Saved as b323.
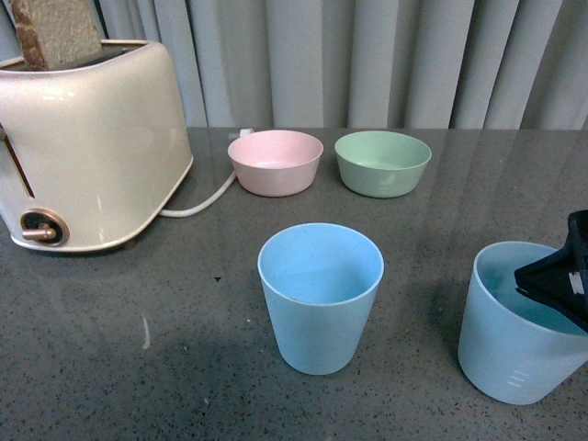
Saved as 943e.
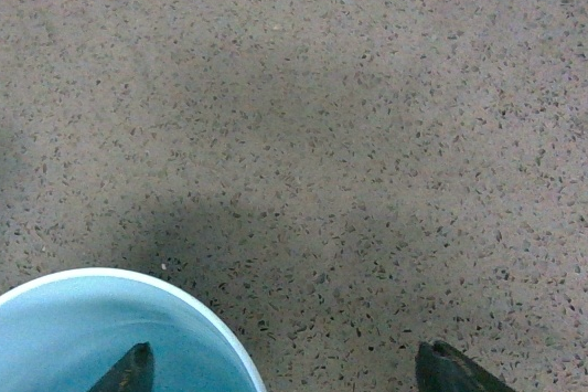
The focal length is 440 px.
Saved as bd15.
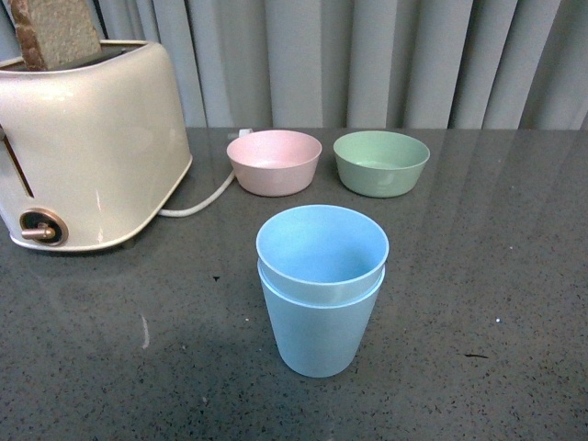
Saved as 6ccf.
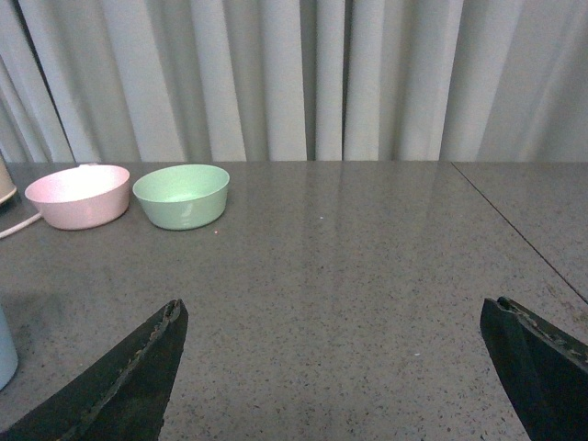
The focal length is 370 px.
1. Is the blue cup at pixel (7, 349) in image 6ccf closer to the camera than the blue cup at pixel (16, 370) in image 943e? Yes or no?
no
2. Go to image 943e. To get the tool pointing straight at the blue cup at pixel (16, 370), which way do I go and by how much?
2.6 in left; 0.6 in down
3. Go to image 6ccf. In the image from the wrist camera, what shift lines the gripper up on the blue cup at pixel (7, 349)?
8.6 in left; 5.5 in down
